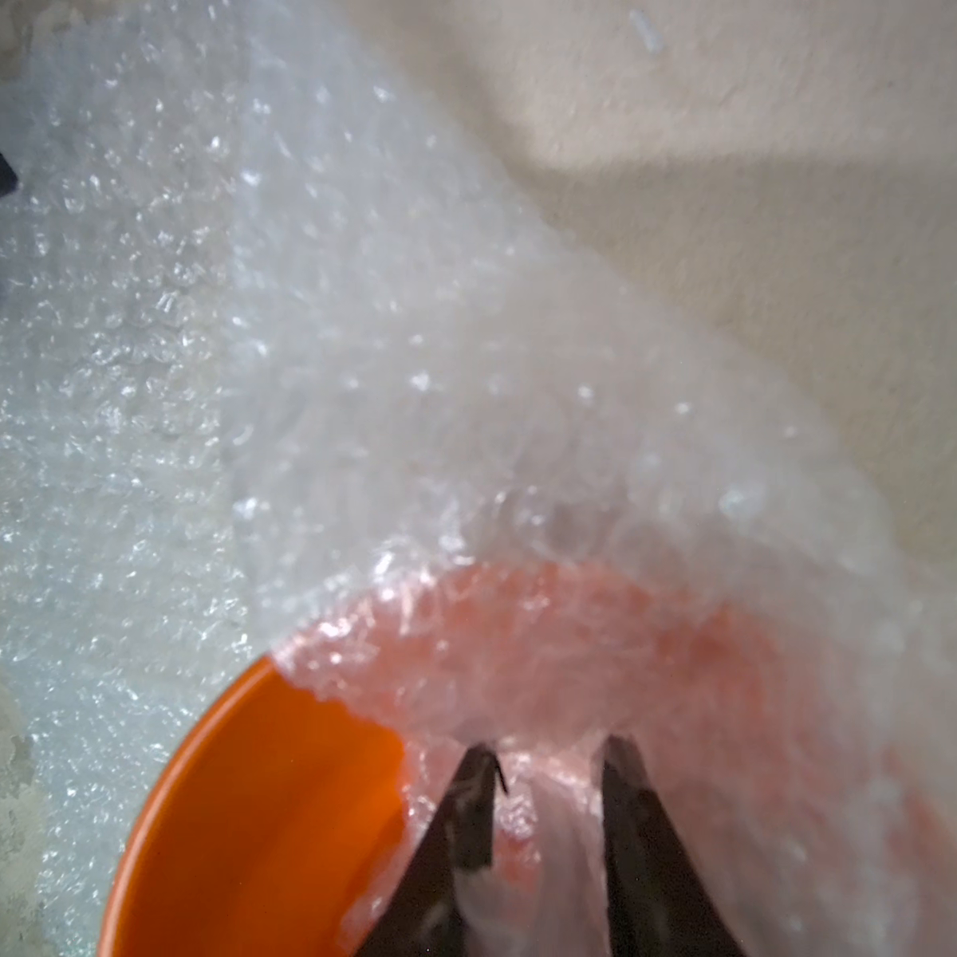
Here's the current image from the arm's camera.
Could you estimate how far the bubble wrap at <199, 144> is from the camera? I need it in centimeters.

14.3 cm

Could you tell me the side and height adjustment to line the gripper up with the bubble wrap at <199, 144>? I need it in centimeters.

left 9.5 cm and up 9.7 cm

